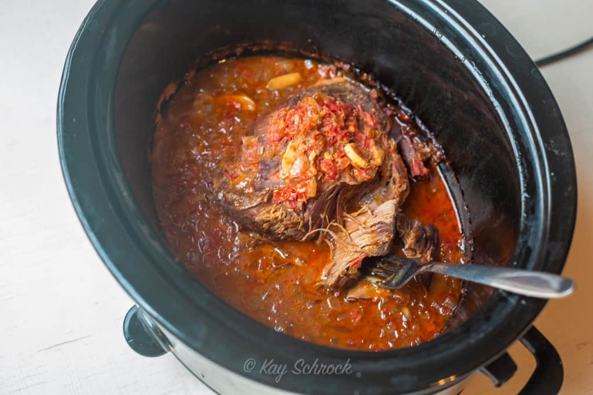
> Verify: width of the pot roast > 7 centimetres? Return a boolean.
True
